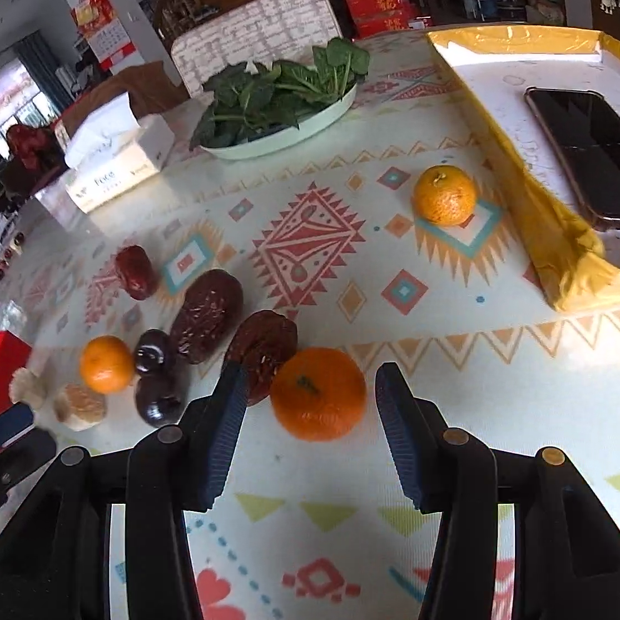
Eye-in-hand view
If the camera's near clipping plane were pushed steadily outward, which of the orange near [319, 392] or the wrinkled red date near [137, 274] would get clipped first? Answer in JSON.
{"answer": "the orange"}

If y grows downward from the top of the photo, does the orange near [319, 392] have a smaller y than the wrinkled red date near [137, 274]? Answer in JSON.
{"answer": "no"}

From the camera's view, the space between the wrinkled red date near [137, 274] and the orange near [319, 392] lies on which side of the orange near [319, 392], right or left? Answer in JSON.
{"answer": "left"}

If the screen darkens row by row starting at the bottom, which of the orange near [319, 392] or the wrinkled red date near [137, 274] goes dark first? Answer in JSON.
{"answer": "the orange"}

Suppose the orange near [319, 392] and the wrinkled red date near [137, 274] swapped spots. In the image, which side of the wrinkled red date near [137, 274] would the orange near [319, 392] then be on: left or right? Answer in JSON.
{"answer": "left"}

